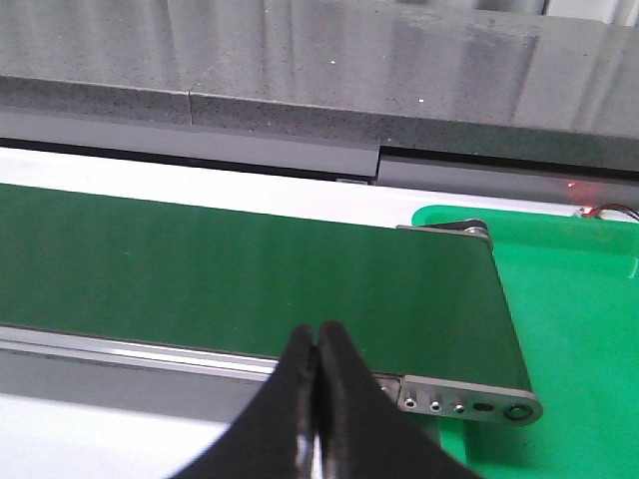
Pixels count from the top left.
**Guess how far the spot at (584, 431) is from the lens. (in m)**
0.34 m

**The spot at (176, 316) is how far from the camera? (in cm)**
32 cm

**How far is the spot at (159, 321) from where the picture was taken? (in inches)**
12 in

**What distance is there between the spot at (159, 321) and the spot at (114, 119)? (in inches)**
14 in

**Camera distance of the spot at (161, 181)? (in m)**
0.58 m

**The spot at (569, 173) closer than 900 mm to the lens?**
Yes

